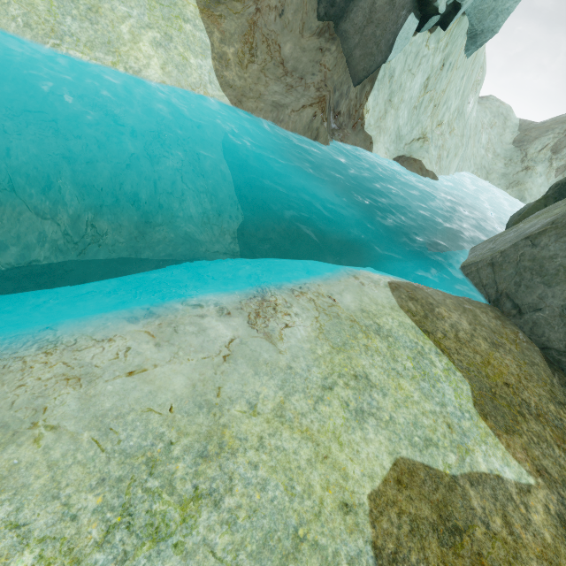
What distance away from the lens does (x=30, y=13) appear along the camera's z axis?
10969mm

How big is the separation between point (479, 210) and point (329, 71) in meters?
26.4

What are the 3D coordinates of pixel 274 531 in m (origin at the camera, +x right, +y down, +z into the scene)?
(-0.10, 3.01, 3.42)

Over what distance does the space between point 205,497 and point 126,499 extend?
0.87m

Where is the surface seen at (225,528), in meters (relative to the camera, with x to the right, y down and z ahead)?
(-0.67, 2.83, 3.26)

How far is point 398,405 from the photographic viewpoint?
17.9 ft

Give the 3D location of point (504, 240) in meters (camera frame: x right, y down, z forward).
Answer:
(8.94, -1.69, 11.41)

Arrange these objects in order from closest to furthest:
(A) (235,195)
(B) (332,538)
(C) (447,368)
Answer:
1. (B) (332,538)
2. (C) (447,368)
3. (A) (235,195)

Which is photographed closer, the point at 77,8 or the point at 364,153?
the point at 77,8

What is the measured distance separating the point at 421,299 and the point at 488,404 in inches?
123

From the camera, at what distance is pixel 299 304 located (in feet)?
21.4

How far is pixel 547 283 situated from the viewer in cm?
918

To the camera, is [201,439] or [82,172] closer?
[201,439]

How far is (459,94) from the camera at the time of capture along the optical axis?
23.6 m

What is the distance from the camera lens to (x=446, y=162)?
2517 centimetres

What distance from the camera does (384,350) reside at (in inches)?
250

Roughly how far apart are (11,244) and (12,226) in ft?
2.33

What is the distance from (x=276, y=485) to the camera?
12.3 ft

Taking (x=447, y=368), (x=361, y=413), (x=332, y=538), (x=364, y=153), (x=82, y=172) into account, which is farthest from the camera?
(x=364, y=153)

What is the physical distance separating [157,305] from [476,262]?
39.2ft

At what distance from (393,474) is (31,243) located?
14.6m

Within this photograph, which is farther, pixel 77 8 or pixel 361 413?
pixel 77 8

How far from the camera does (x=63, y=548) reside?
2693 millimetres
